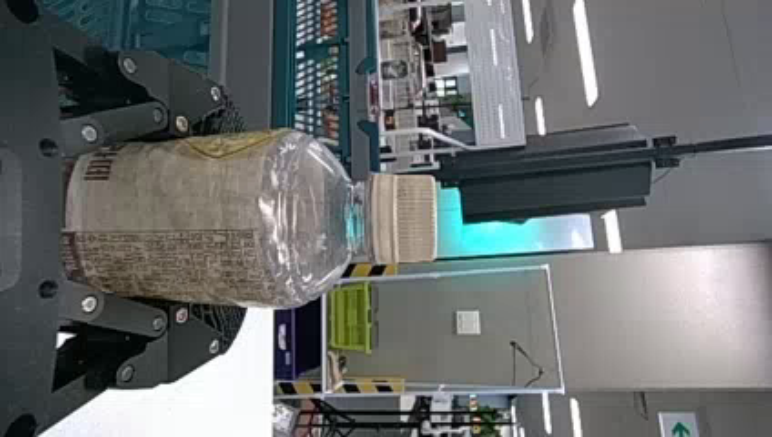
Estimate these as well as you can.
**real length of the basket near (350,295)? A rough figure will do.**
approx. 0.3 m

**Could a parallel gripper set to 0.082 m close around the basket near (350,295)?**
no

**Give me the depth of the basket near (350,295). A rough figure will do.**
approx. 2.0 m

